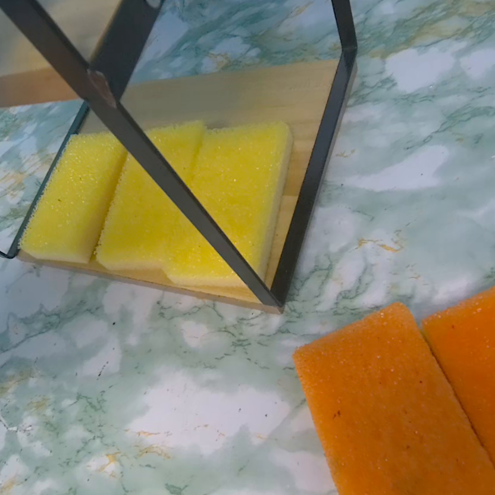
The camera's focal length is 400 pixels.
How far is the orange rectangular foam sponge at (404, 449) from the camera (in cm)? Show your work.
True span ~ 6.5 cm
Endpoints: (332, 475), (471, 427)
Apparent span = sqrt((471 - 332)**2 + (475 - 427)**2) = 147 px
Distance = focal length * true span / apparent span = 400 * 6.5 / 147 = 17.7 cm
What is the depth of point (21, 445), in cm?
30.5
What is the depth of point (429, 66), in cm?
28.8
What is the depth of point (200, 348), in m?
0.274
